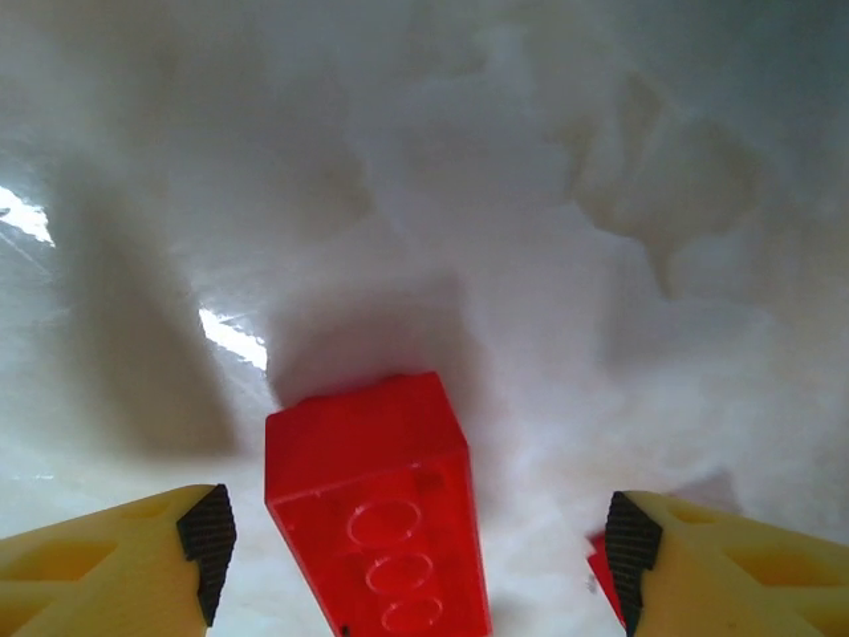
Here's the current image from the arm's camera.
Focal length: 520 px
What tool-frame translation puts the tip on the red lego? Use m.
=> left: 0.007 m; up: 0.006 m; back: 0.006 m
